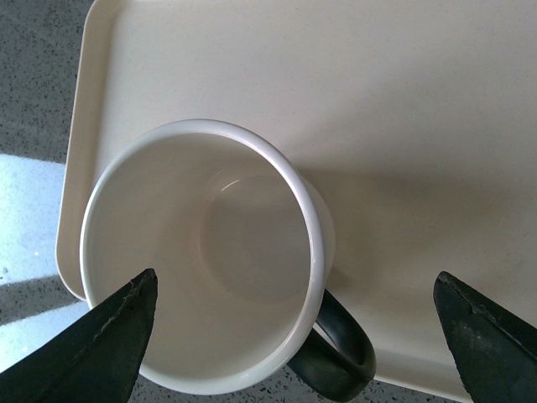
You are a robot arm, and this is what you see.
Operator: Judged from the camera's view, is the sentence 'the mug is not on the gripper's left' true or false?
Robot: false
Operator: If the gripper moved left, as seen from its wrist camera, would that carry it toward the mug?
Robot: yes
